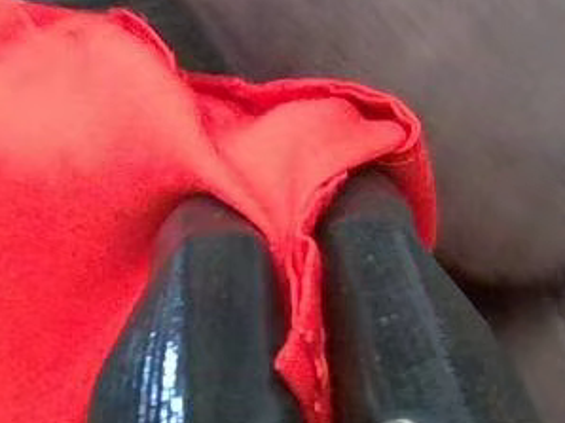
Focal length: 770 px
Need the closer of pixel (x=419, y=196) and pixel (x=478, y=236) to the camera.
pixel (x=419, y=196)
Need the closer of pixel (x=423, y=171) and pixel (x=497, y=184) to the camera.
pixel (x=423, y=171)
Need the closer of pixel (x=357, y=251) and pixel (x=550, y=145) to the camera.
pixel (x=357, y=251)
Let me know the depth of pixel (x=484, y=334). In inches, please. Number only.
2.5
